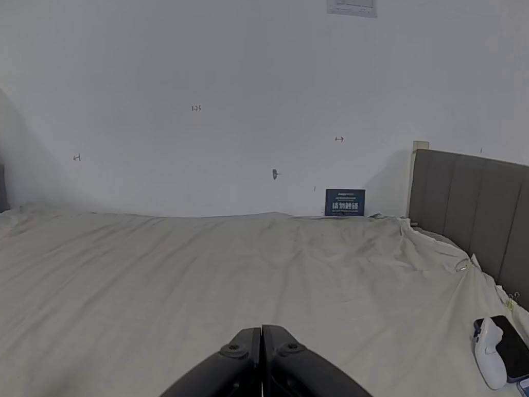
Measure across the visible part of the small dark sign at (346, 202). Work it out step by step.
Physical size ~ 17.3 cm
Edge pixels: (325, 202), (364, 202)
Size in pixels = 364 - 325 = 39 px
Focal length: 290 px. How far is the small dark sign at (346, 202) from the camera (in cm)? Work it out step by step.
Distance from the camera = focal length * physical size / size in pixels = 290 * 17.3 / 39 = 128.6 cm
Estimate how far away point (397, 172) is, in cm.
121.4
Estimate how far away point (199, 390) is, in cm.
6.5
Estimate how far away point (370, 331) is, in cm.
47.3
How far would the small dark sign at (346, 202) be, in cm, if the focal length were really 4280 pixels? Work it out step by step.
Distance from the camera = focal length * physical size / size in pixels = 4280 * 17.3 / 39 = 1898.6 cm
